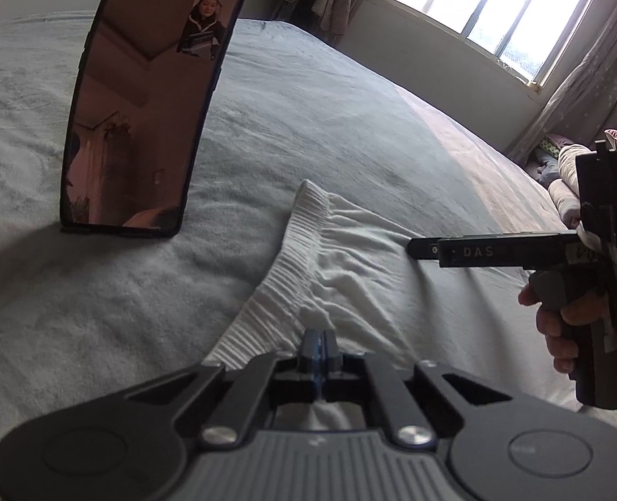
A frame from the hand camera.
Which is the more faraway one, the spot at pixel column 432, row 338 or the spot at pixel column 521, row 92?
The spot at pixel column 521, row 92
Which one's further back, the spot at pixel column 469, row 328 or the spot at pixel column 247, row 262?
The spot at pixel column 469, row 328
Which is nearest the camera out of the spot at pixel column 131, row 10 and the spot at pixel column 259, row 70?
The spot at pixel column 131, row 10
